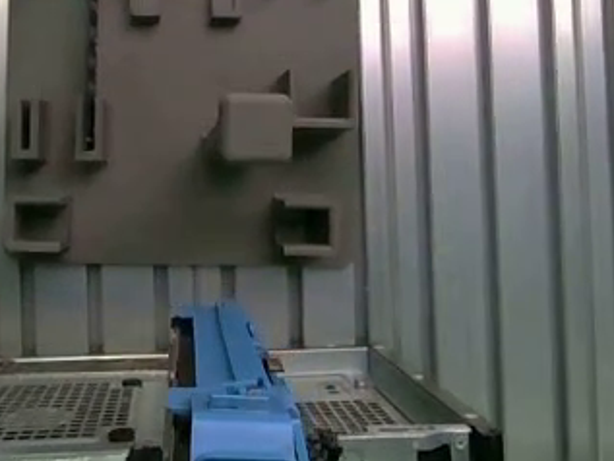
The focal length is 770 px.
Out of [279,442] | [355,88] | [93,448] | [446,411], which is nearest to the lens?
[279,442]

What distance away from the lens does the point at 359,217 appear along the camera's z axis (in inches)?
18.47

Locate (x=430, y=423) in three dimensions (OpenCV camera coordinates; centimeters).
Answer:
(5.2, 8.2, 34.9)

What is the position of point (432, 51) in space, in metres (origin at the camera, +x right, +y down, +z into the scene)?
(0.075, -0.109, 0.473)

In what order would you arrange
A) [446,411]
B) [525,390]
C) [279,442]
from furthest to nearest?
[525,390]
[446,411]
[279,442]

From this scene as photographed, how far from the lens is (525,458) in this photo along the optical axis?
1.626ft

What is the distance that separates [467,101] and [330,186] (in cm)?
10.0

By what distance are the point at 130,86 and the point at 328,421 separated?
216mm

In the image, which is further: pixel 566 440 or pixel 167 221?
pixel 566 440

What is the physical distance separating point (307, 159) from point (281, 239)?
0.052 meters

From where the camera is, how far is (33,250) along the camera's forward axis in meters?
0.395

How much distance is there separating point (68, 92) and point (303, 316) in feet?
0.627

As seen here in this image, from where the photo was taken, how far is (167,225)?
0.441 meters

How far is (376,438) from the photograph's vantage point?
0.301 metres

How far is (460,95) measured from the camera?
0.477m

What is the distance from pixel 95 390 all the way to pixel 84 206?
115 millimetres

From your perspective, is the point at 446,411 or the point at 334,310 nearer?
the point at 446,411

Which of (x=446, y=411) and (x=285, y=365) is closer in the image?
(x=446, y=411)

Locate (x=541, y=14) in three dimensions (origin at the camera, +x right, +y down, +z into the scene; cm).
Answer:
(14.1, -13.2, 48.4)

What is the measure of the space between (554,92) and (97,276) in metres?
0.297

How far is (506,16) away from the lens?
1.576ft

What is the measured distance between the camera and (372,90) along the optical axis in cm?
46.8

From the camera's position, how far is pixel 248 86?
0.444 m
